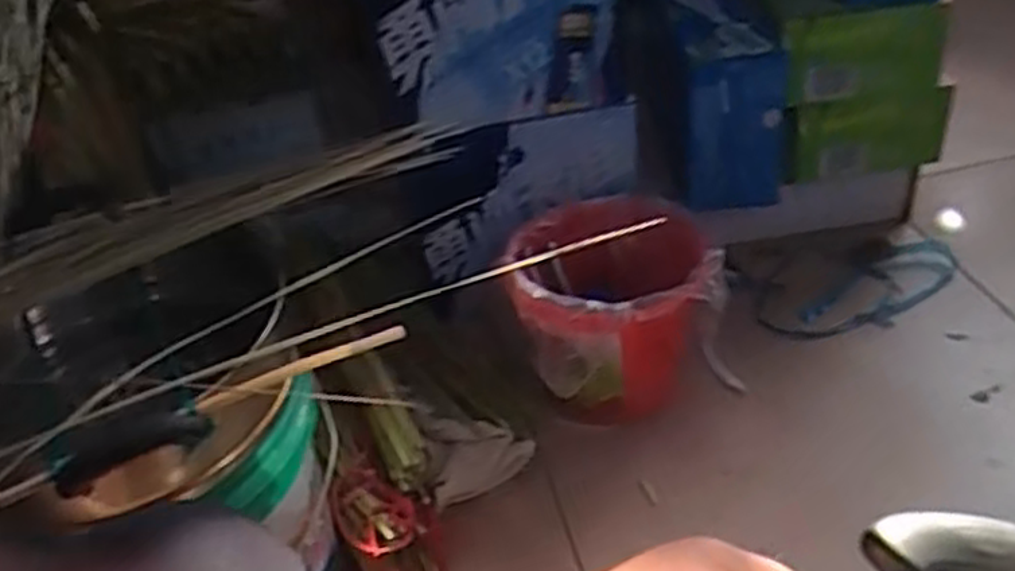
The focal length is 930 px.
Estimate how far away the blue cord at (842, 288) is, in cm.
118.9
